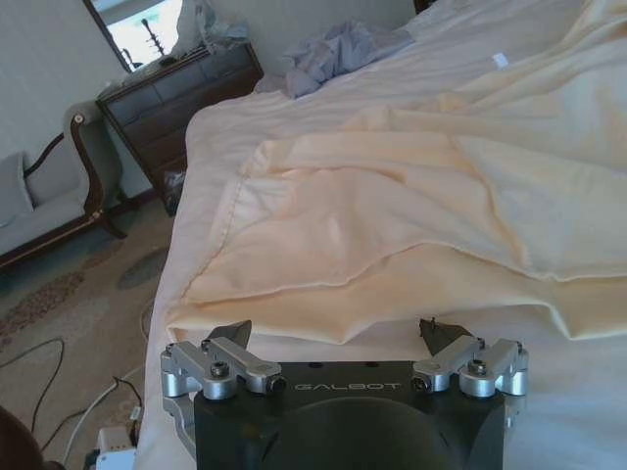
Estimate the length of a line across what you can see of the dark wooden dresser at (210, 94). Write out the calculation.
Real size ≈ 112.7 cm
Endpoints: (130, 149), (258, 63)
Apparent size = √((258 - 130)² + (149 - 63)²) = 154 px
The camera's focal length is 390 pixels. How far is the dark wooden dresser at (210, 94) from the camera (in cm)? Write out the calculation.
Distance = focal length · real size / apparent size = 390 · 112.7 / 154 = 285.4 cm
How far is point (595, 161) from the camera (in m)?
0.28
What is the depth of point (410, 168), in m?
0.29
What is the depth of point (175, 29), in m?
2.74
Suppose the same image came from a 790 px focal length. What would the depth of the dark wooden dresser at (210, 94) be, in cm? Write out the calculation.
Distance = focal length · real size / apparent size = 790 · 112.7 / 154 = 578.1 cm
